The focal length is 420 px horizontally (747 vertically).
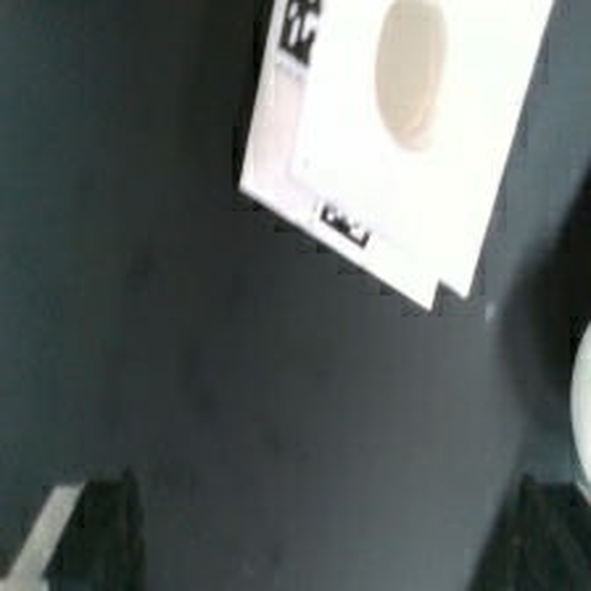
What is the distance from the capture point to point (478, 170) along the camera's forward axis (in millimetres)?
111

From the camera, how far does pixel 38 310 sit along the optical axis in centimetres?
18.2

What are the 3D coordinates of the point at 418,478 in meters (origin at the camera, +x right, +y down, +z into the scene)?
(0.056, 0.050, 0.199)

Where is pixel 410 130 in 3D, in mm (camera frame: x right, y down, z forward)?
(29, -24, 110)

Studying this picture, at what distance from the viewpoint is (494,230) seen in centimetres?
18.2

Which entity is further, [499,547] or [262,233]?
[499,547]

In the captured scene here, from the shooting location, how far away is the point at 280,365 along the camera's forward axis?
189mm

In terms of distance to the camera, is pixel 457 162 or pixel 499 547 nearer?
pixel 457 162

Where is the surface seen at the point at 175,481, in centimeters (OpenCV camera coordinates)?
(-5.8, 5.0, 19.6)

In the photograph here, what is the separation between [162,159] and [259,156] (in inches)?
1.60

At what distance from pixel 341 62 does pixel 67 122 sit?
0.405 ft

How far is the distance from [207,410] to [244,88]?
0.08 m

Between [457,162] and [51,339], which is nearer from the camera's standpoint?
[457,162]

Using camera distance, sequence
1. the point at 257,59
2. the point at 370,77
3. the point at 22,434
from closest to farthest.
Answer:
the point at 370,77, the point at 257,59, the point at 22,434

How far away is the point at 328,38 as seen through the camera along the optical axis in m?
0.11

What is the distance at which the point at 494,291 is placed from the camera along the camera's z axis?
0.609ft

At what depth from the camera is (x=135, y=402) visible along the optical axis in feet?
0.62

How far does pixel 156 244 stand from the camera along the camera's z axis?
0.587 feet

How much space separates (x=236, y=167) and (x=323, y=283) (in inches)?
1.84

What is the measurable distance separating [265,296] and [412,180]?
8.7 centimetres

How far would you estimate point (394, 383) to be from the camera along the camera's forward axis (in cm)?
19.1

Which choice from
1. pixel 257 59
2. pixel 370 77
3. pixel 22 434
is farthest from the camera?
pixel 22 434

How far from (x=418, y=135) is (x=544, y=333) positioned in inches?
4.59
